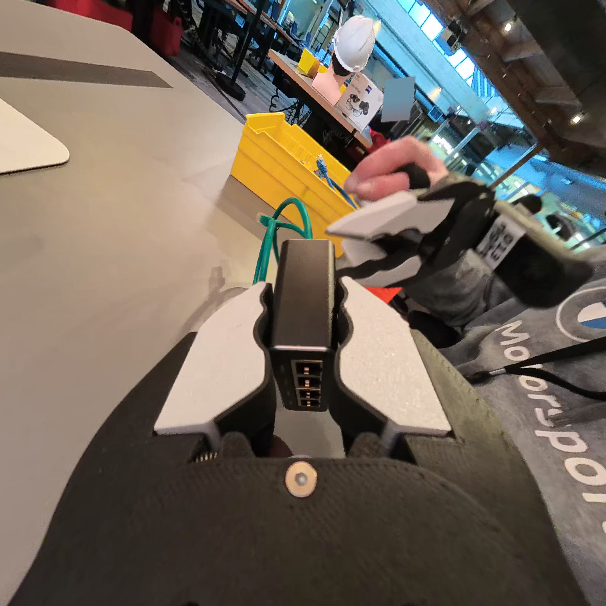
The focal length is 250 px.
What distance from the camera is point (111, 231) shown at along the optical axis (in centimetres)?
26.4

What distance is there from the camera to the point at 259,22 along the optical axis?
12.207 feet

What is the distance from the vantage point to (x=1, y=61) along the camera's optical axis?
0.313m

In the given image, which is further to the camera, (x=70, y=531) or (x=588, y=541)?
(x=588, y=541)

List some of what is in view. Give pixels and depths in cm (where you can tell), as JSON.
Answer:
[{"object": "blue cable", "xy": [328, 174]}, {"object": "yellow bin", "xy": [285, 164], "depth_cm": 43.7}, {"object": "grey table", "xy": [115, 213], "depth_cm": 27.9}, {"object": "black ethernet switch", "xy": [303, 305], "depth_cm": 10.7}]

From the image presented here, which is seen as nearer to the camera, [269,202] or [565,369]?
[565,369]

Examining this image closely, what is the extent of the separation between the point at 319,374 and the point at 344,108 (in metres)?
2.098

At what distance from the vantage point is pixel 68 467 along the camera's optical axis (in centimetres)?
15.3

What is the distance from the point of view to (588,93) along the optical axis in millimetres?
3082

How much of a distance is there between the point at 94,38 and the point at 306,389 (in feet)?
2.494

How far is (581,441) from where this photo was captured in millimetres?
214

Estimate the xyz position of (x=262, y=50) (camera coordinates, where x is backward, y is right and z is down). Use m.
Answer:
(-4.427, -0.701, -4.399)

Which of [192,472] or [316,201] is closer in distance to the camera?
[192,472]

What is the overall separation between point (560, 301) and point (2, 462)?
0.364m

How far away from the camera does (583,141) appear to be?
4.463 m

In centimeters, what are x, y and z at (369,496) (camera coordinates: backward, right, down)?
(-4.7, 1.2, 3.6)

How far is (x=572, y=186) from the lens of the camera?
4.964m

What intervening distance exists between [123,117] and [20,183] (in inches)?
9.02
